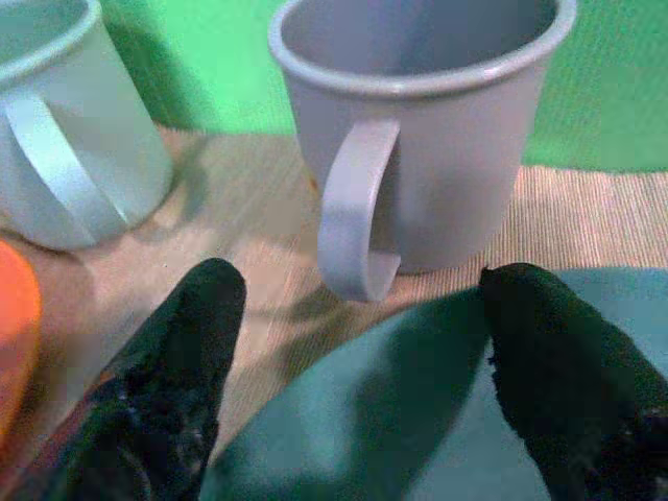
> Which object lies further away from the lens, pixel 122,174 or pixel 422,134?
Pixel 122,174.
> How far back from the lens is the grey mug located at 428,125? (Unit: centimeters)
9.8 cm.
> Would you say pixel 359,129 or pixel 562,361 is farther from the camera?
Pixel 359,129.
> distance from camera to pixel 552,183? (Unit: centimeters)
17.8 cm.
> Hey, which is nearer the camera, pixel 189,275 or pixel 278,215?
Pixel 189,275.
